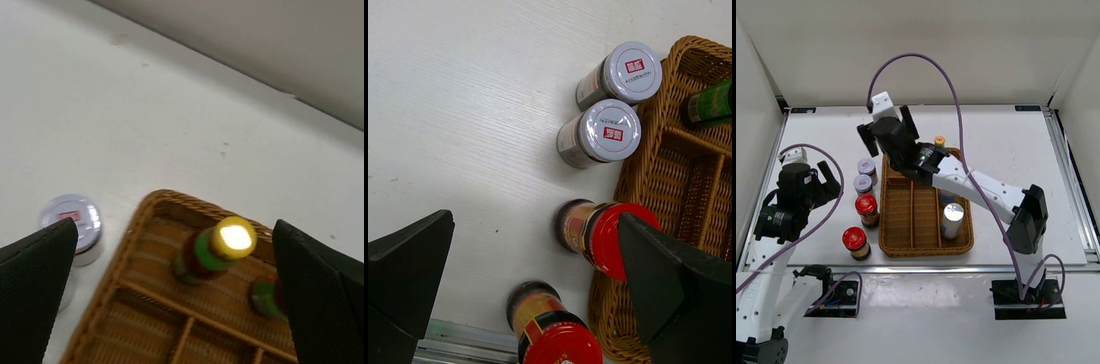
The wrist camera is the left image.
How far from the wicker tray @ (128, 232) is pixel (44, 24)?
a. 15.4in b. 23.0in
a
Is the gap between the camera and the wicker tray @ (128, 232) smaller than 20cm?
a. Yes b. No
b
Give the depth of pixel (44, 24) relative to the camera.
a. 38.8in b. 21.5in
b
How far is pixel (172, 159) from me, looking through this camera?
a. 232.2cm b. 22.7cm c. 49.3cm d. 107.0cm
c
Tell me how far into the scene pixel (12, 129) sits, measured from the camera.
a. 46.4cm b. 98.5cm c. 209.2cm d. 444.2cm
a
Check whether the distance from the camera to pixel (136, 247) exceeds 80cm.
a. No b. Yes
a
